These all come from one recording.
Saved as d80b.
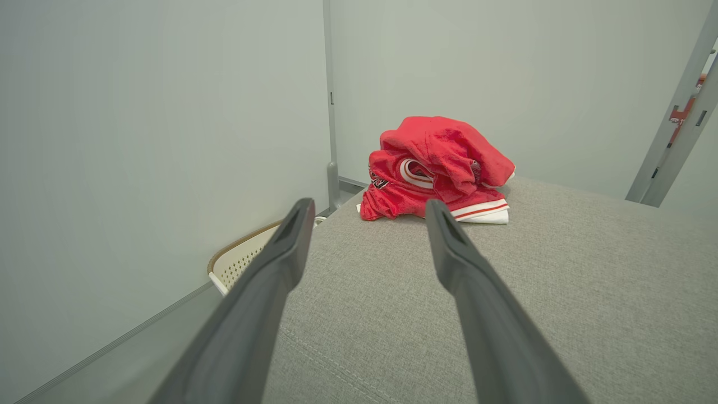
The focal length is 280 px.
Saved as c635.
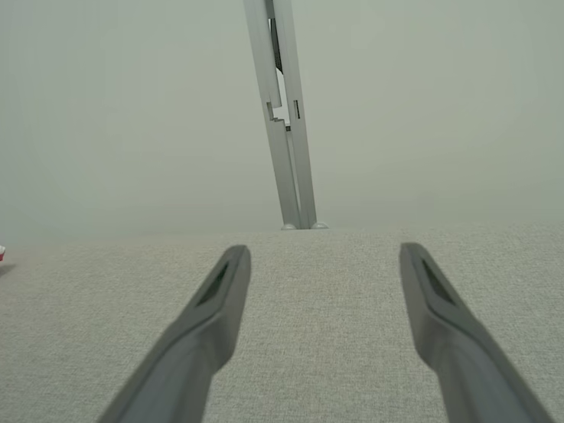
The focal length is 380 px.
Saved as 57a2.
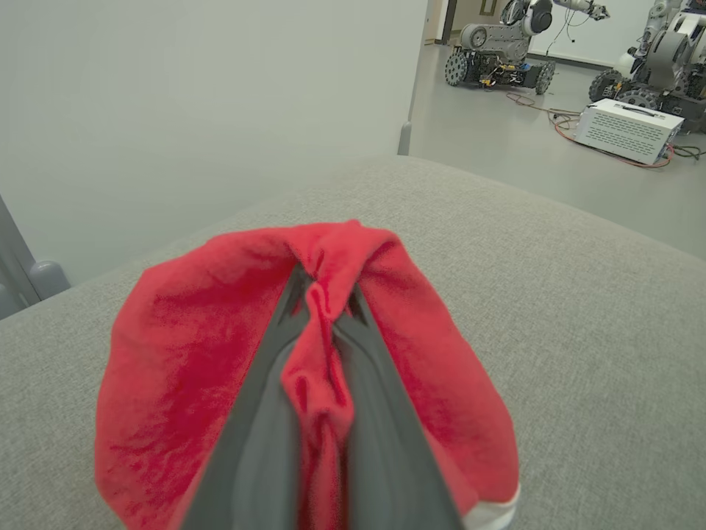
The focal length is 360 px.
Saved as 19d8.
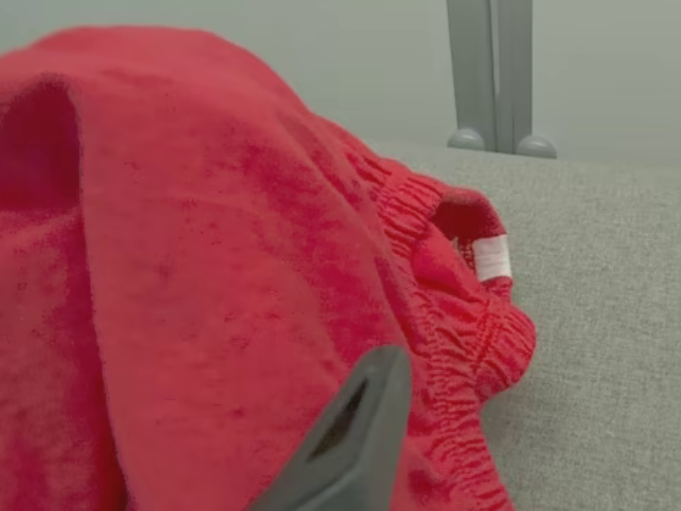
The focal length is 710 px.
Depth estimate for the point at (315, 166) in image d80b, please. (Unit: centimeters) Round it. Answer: 85
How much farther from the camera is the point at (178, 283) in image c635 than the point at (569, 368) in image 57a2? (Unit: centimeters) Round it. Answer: 15
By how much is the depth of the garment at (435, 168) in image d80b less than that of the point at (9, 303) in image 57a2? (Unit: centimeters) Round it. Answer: 8
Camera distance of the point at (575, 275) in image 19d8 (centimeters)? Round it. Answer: 27
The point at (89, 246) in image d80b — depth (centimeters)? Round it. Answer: 44
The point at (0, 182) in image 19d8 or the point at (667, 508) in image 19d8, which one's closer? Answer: point at (0, 182) in image 19d8
